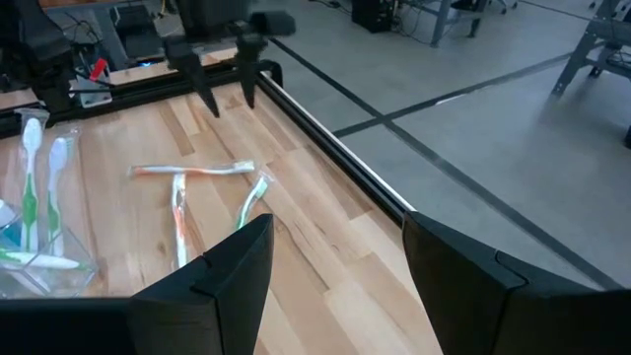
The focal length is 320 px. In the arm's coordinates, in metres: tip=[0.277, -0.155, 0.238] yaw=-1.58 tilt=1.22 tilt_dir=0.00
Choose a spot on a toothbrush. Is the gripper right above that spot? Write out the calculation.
Toothbrush: at (32, 136)
Going straight down, the gripper lands: below the image
Offset right in the image ≈ -0.287 m
Offset up in the image ≈ 0.188 m
Image right, in the arm's axes = (cos(yaw), sin(yaw)) = (cos(-1.58), sin(-1.58)) = (-0.009, -1.000)
Image up, in the arm's axes = (-sin(yaw), cos(yaw)) = (1.000, -0.009)
Move = offset right · image right + offset up · image up = -0.287 · (-0.009, -1.000) + 0.188 · (1.000, -0.009) = (0.191, 0.285) m
New position = tip + move = (0.277, -0.155) + (0.191, 0.285) = (0.468, 0.130) m
Length of the move = √(0.191² + 0.285²) = 0.343 m
Lined up (within 0.02 m)? 0.343 ≥ 0.02, so no
